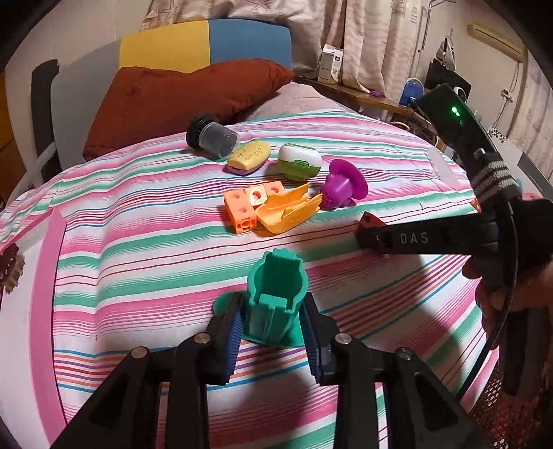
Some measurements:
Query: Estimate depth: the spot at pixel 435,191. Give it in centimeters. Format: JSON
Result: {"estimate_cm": 30.1}
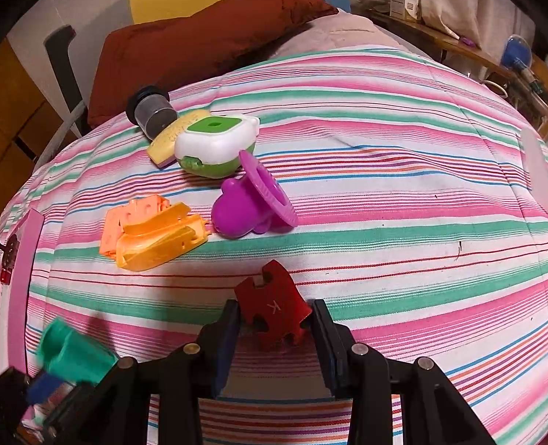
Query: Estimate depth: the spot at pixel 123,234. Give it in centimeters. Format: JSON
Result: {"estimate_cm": 14.3}
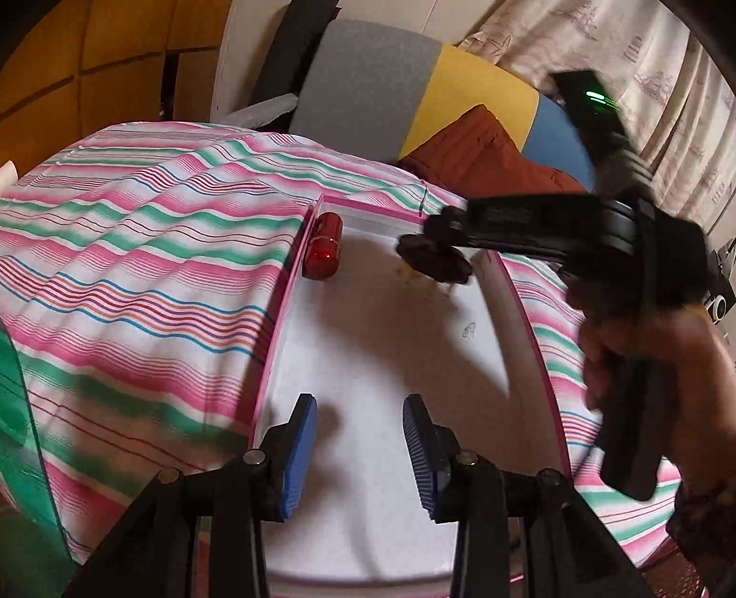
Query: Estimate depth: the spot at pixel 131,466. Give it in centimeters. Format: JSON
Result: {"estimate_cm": 9.3}
